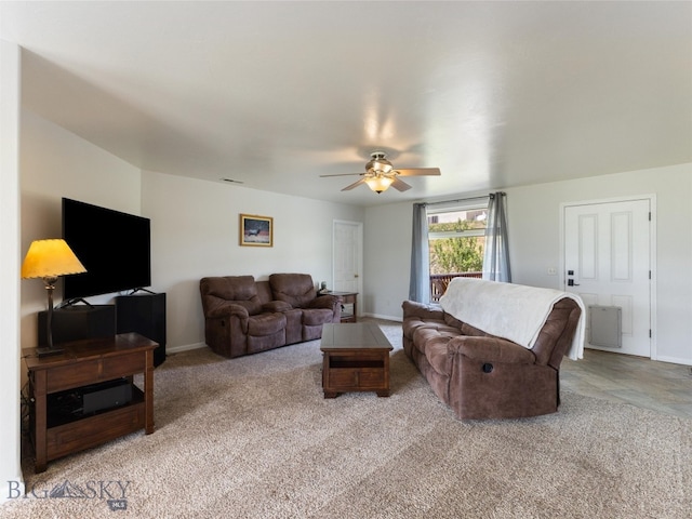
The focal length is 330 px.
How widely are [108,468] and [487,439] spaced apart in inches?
93.5

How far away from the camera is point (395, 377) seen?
336cm

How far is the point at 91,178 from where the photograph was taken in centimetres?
315

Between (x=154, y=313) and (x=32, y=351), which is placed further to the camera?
(x=154, y=313)

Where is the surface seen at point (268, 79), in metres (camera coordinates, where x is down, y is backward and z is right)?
(-1.11, -2.01, -0.47)

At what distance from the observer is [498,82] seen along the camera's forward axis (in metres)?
2.06

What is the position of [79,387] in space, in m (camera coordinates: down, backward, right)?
(0.82, -2.11, -1.72)

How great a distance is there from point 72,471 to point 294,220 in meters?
4.41

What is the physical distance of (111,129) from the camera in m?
2.78

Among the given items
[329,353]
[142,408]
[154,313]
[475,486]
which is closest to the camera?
[475,486]

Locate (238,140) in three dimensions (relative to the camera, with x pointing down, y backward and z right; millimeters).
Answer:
(-1112, -3051, -1002)

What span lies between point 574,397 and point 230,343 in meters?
3.61

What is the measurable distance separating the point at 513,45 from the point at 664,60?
91 centimetres

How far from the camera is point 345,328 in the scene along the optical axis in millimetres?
3719

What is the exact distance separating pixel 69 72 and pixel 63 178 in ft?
3.96

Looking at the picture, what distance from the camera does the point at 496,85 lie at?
2100 mm

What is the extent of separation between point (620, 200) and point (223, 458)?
523 centimetres

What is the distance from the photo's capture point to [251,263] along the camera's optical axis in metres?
5.21

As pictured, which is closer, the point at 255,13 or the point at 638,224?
the point at 255,13

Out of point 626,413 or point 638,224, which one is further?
point 638,224

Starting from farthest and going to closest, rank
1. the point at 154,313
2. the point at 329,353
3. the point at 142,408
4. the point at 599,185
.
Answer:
the point at 599,185 → the point at 154,313 → the point at 329,353 → the point at 142,408

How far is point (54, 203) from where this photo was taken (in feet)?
8.79

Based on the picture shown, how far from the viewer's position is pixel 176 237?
4379 mm
